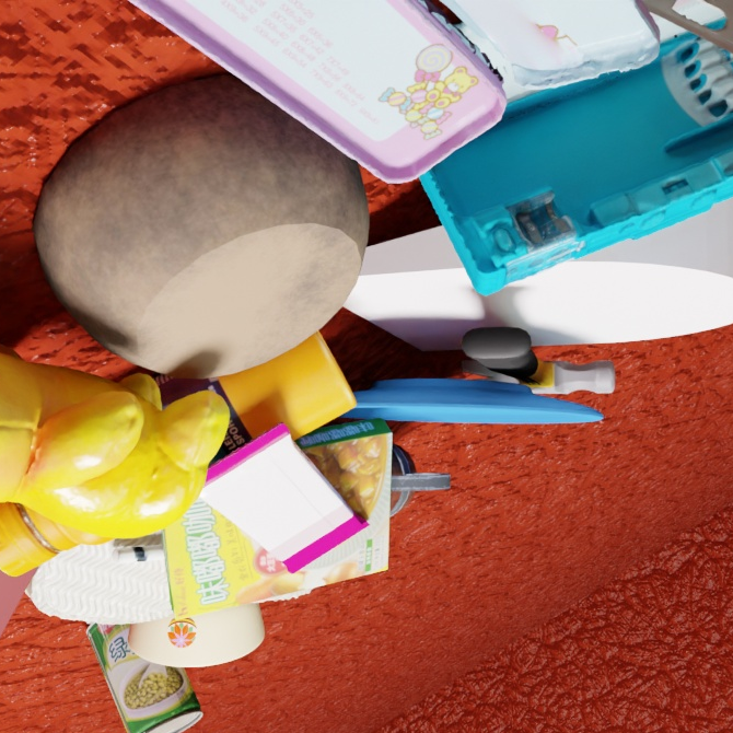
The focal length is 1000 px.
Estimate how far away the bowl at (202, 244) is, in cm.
49.1
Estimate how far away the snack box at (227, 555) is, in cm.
73.7
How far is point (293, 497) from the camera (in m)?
0.656
